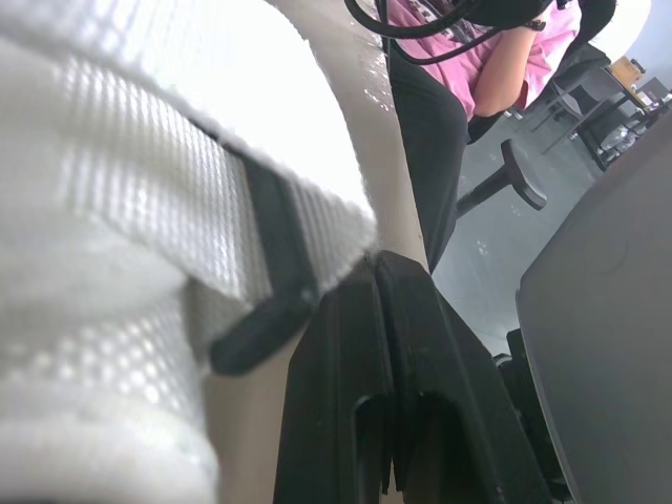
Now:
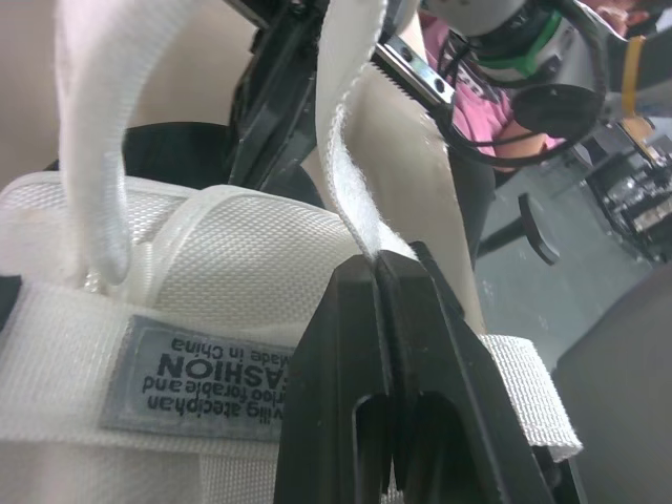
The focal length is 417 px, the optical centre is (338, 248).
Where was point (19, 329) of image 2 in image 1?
out of view
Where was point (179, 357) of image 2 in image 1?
out of view
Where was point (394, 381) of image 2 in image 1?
on the gripper
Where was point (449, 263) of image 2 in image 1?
[375, 167]
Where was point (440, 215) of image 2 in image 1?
[367, 118]
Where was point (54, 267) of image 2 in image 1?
out of view
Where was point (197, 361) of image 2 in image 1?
out of view
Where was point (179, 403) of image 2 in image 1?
out of view
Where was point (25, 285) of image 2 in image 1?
out of view
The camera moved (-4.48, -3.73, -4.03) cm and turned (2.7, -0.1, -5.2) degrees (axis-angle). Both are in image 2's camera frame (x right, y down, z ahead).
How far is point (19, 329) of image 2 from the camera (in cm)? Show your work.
Match in image 1: out of view, so can't triangulate
Estimated depth ~ 6.8 cm
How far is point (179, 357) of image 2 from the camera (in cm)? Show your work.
Match in image 1: out of view, so can't triangulate
Estimated depth ~ 7.7 cm
